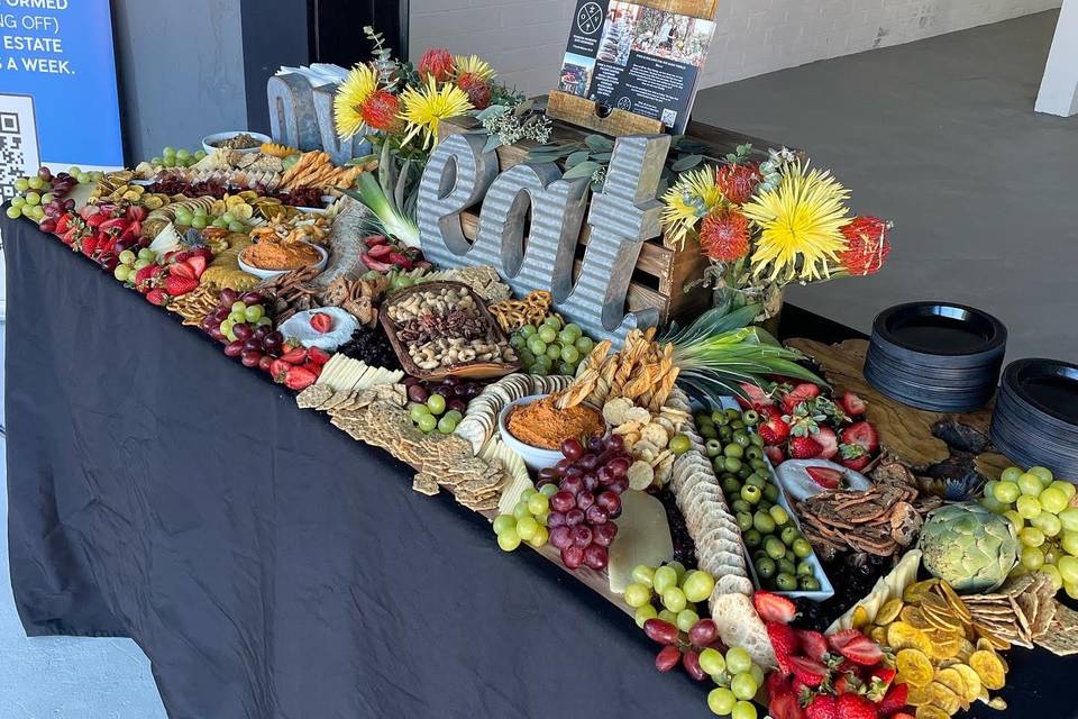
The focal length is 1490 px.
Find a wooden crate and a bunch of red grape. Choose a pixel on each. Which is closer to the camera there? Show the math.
Wooden crate: pixel (654, 255), depth: about 201.3 cm
Bunch of red grape: pixel (586, 499), depth: about 162.2 cm
Depths: 162.2 < 201.3
Answer: bunch of red grape
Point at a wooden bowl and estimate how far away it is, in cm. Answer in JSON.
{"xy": [453, 369], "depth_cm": 191.4}
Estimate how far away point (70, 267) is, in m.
2.334
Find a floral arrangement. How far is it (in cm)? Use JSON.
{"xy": [770, 226], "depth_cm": 184.3}
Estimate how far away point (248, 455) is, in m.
2.039
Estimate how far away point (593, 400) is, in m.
1.861
